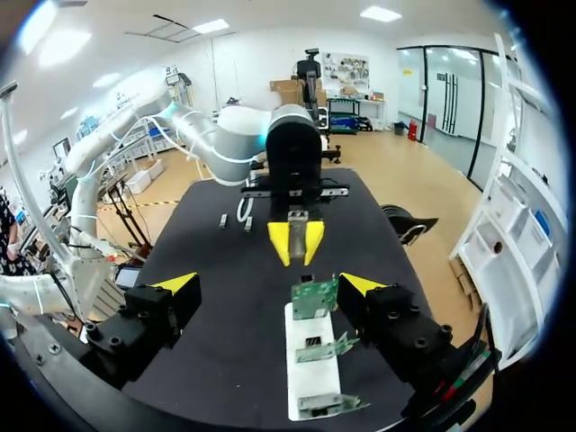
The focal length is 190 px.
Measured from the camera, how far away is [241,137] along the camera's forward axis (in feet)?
1.10

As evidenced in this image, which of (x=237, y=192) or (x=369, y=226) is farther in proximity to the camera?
(x=237, y=192)

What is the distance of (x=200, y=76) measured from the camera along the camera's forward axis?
2.75m

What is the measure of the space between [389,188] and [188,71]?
391.8cm

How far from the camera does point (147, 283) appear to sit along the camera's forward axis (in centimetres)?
37.2

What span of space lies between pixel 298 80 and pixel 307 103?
108.6 centimetres

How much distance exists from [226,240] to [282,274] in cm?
17.9

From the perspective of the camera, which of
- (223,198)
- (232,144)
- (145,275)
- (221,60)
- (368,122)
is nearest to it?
(232,144)

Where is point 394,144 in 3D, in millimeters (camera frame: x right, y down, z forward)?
(2162, -1195, 2827)

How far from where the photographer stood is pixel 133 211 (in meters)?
2.08

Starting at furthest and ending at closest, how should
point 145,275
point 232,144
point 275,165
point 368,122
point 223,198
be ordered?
point 368,122 > point 223,198 > point 145,275 > point 232,144 > point 275,165

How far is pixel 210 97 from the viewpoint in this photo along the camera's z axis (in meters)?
3.02

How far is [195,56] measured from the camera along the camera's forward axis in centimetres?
247.7

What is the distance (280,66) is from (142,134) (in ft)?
11.97

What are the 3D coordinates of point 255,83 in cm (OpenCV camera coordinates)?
(-38.2, -233.3, 292.3)

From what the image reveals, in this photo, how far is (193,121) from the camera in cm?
41.9

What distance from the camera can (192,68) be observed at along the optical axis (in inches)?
103.96

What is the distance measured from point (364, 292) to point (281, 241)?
0.11m

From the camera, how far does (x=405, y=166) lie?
2.16 meters

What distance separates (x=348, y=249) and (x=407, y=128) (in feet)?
14.05

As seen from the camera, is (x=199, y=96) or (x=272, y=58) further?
(x=199, y=96)

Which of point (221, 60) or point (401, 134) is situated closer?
point (221, 60)

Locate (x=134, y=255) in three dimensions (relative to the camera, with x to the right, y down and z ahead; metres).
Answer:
(-0.682, 0.219, 0.713)
